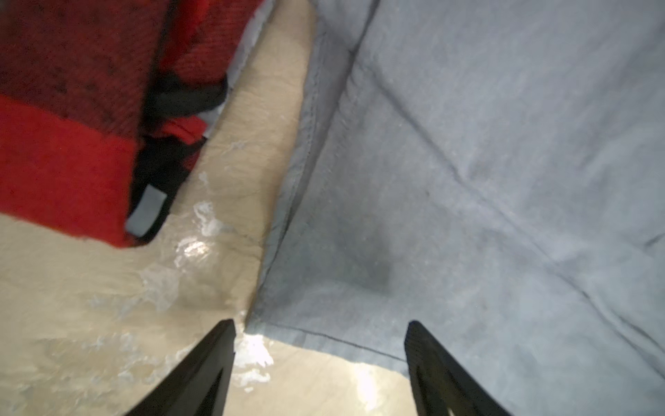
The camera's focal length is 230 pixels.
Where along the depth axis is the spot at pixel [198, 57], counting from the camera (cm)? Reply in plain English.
The camera is 6.4 cm from the spot at pixel [198, 57].
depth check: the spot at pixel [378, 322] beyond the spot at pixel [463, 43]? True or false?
True
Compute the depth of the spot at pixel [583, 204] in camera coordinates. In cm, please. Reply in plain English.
I'd say 11.6 cm.
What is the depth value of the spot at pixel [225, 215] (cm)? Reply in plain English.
9.9 cm.
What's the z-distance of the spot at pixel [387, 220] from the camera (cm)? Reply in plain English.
Its depth is about 10.9 cm.
